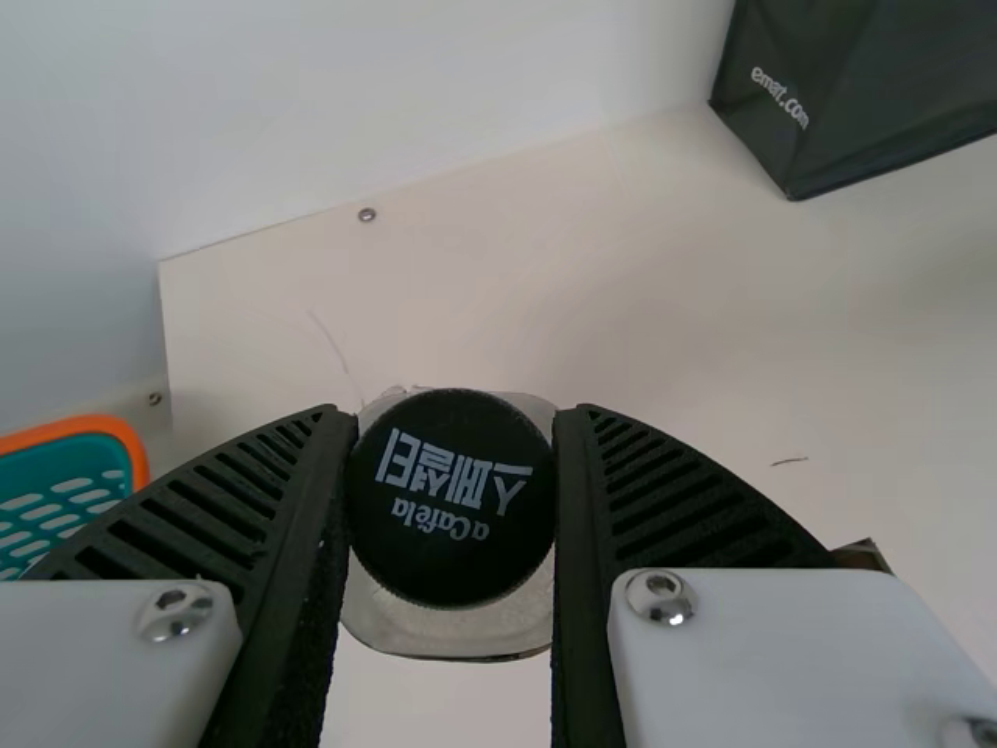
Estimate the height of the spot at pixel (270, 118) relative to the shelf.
9 cm
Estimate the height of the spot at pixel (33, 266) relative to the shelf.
3 cm
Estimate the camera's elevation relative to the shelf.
37 cm
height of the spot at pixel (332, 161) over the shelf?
4 cm
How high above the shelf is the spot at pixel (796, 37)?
10 cm
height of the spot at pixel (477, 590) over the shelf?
26 cm
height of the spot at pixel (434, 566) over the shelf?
26 cm
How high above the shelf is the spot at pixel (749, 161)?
0 cm
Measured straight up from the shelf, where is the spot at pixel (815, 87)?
8 cm
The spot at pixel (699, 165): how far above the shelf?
0 cm
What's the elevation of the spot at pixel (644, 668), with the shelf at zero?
30 cm
